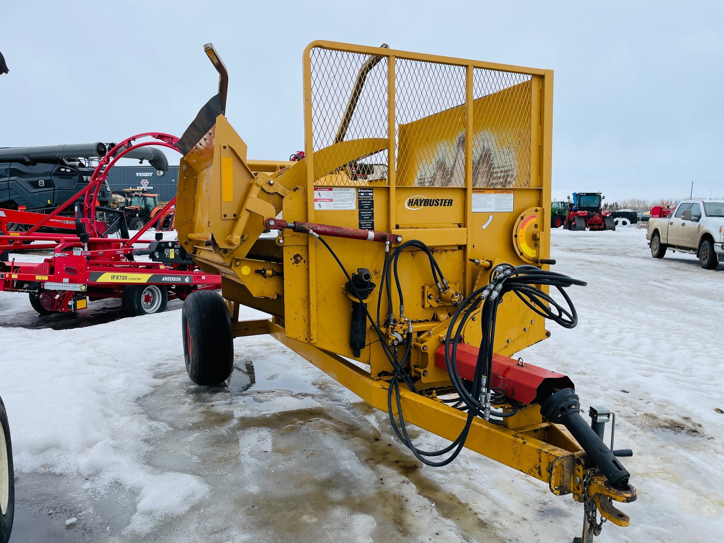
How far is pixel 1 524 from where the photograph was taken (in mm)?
2367

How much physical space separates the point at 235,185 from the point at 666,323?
22.6 ft

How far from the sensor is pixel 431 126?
380cm

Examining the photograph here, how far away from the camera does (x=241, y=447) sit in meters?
3.82

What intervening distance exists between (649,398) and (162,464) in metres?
4.05

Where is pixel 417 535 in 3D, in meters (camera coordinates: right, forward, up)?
(0.29, 2.78, -1.38)

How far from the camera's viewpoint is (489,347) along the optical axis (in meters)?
2.81

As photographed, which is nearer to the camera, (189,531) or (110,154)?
(189,531)

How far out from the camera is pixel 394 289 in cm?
352

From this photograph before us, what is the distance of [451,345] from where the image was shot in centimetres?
332

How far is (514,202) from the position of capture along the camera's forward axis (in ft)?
12.4

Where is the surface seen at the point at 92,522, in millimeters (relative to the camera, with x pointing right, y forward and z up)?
(-1482, 2920, -1379)

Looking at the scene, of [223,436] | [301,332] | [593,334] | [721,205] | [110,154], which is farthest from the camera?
[721,205]

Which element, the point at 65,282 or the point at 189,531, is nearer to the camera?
the point at 189,531

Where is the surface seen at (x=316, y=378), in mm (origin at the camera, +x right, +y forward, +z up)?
(-466, 5410, -1091)

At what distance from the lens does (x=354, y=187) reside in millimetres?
3344

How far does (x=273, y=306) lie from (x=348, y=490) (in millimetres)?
2042

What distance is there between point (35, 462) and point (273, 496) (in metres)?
1.65

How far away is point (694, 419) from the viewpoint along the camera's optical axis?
4.25 meters

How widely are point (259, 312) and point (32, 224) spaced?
5930 millimetres

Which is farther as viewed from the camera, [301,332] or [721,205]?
[721,205]

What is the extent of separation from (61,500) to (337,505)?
162cm

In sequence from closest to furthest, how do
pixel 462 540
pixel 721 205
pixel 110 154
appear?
pixel 462 540 < pixel 110 154 < pixel 721 205
